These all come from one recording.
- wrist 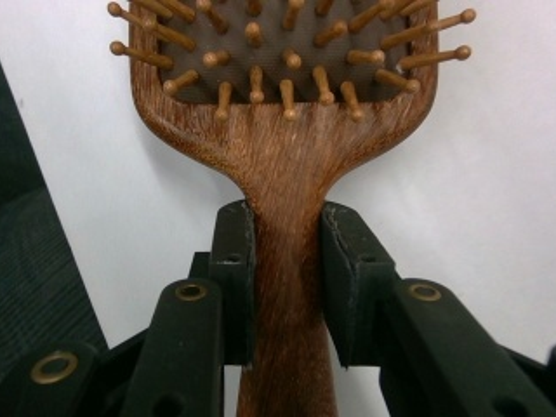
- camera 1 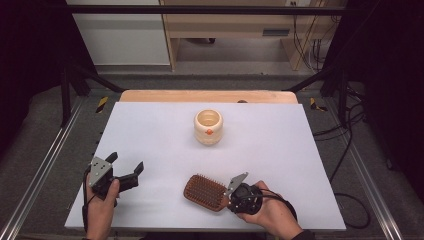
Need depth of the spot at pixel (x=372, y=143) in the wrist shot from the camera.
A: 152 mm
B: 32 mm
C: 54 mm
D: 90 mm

D: 90 mm

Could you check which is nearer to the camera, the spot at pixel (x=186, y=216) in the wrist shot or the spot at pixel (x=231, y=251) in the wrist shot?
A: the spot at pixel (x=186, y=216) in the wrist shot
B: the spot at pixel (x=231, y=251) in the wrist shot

B: the spot at pixel (x=231, y=251) in the wrist shot

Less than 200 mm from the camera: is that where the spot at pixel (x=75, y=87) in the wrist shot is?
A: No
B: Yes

B: Yes

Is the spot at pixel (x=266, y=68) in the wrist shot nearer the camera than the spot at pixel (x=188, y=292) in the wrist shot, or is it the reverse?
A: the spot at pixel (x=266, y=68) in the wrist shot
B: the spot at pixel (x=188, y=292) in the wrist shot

B: the spot at pixel (x=188, y=292) in the wrist shot

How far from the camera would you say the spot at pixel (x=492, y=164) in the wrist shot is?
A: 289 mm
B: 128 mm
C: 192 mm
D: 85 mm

B: 128 mm

